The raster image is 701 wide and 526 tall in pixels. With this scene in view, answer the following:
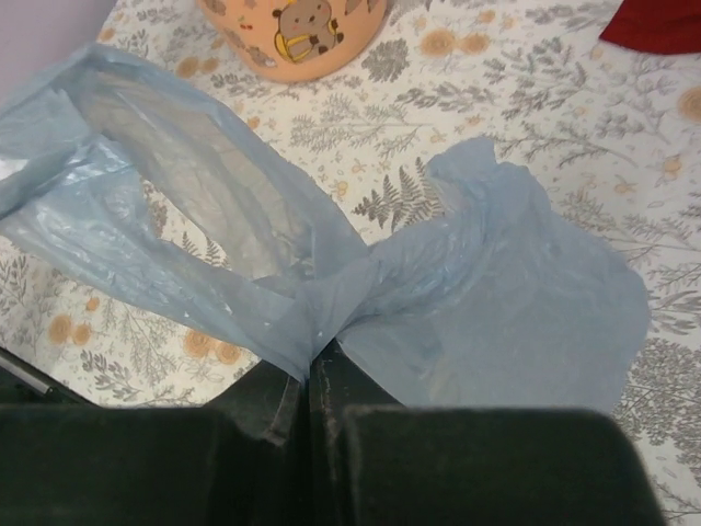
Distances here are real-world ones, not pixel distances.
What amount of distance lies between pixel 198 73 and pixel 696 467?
686 millimetres

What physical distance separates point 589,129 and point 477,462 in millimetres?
495

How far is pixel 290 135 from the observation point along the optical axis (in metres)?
0.56

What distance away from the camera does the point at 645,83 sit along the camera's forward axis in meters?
0.46

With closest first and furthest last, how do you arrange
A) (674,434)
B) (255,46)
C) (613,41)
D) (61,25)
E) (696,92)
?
(674,434) < (696,92) < (613,41) < (255,46) < (61,25)

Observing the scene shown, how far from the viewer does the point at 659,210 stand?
41.6 centimetres

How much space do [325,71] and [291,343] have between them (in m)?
0.52

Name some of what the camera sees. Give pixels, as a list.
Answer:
- thin pale-blue plastic bag [301, 252]

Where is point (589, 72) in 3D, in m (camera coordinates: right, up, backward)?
(0.231, 0.184, -0.479)

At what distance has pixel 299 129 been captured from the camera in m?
0.56

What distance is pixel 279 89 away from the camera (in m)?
0.60

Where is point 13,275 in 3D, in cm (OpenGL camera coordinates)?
(-47.7, -1.8, -62.7)

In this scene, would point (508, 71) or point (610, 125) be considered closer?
point (610, 125)

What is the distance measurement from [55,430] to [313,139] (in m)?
0.54

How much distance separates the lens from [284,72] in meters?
0.56

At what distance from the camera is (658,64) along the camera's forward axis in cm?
46.2

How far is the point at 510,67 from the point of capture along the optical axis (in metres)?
0.51

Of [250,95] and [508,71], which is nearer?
[508,71]
